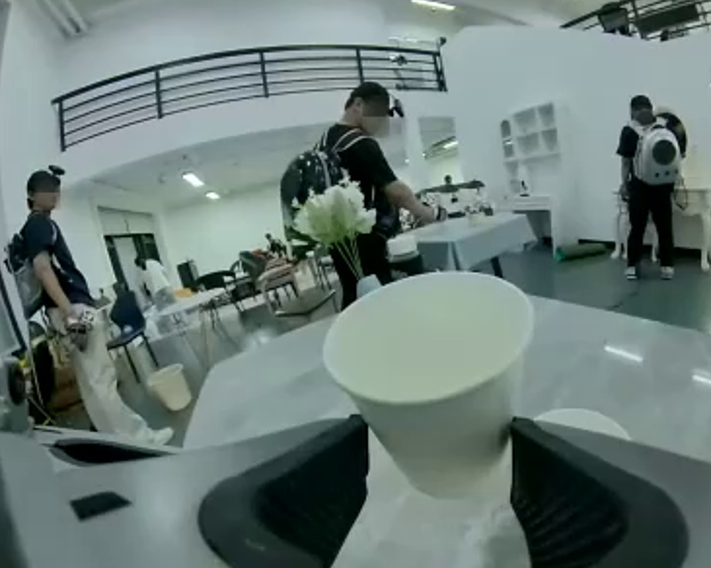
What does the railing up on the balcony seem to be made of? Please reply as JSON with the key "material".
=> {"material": "metal"}
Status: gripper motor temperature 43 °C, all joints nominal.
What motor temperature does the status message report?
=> 43 °C
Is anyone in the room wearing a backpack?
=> Yes, they are.
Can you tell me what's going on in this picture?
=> A gripper holds a pale cup over a light table in a large white room, where several people stand or work among tables and chairs beneath a railed balcony.
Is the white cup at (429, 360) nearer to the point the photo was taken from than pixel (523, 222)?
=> yes
